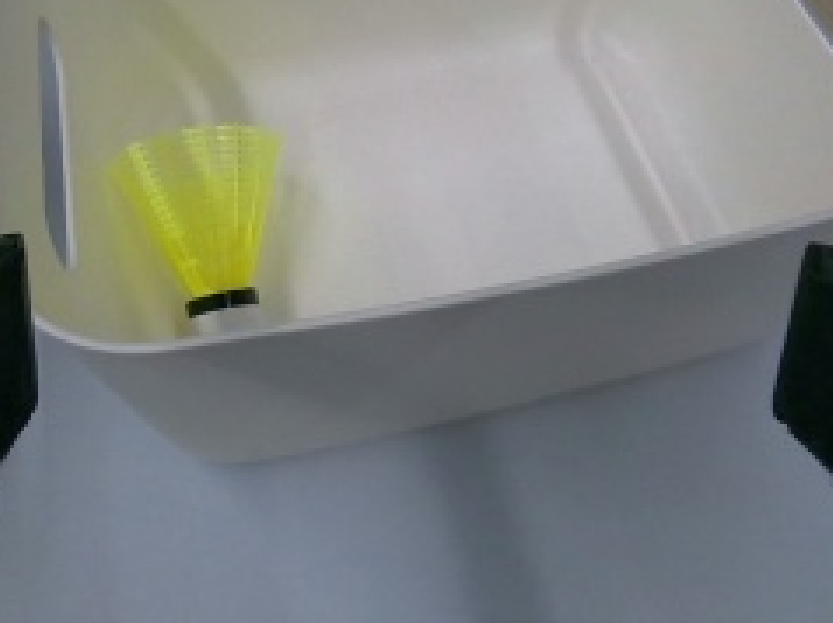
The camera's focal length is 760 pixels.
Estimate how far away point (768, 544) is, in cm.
25.8
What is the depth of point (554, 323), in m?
0.175
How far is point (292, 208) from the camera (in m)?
0.317
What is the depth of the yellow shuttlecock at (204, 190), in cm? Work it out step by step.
Actual size ≈ 6.0 cm
Edge pixels: (189, 127), (229, 294)
Size in pixels = sqrt((229 - 189)^2 + (294 - 127)^2) = 172 px
Depth = focal length * actual size / size in pixels = 760 * 6.0 / 172 = 26.5 cm
